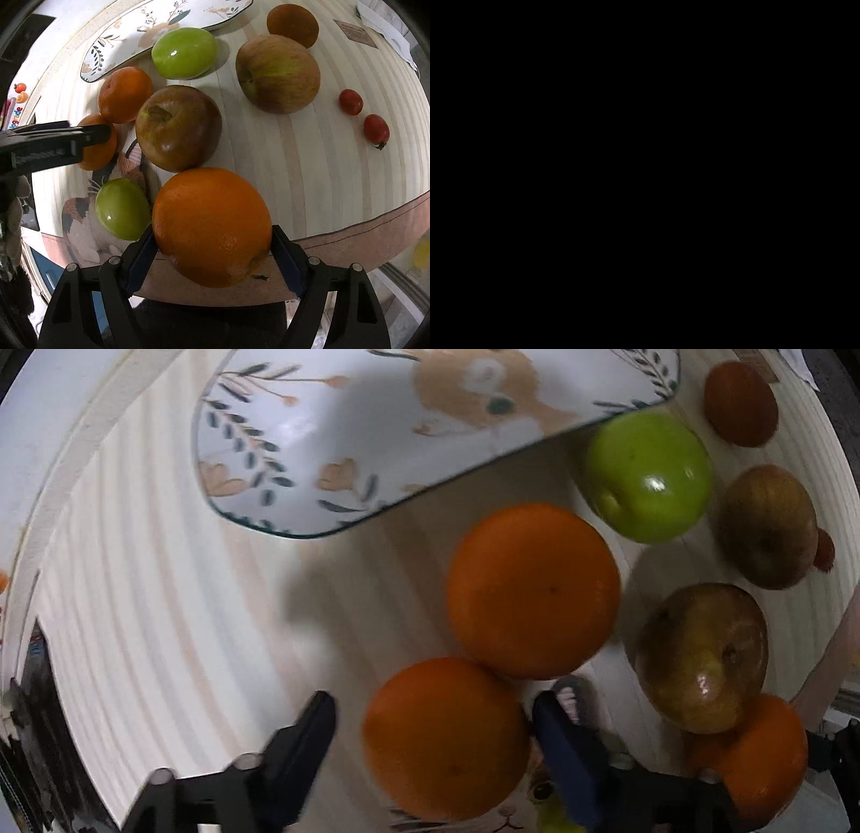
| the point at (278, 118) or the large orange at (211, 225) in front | large orange at (211, 225) |
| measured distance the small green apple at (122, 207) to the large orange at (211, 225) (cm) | 8.6 |
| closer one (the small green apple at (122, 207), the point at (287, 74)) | point at (287, 74) |
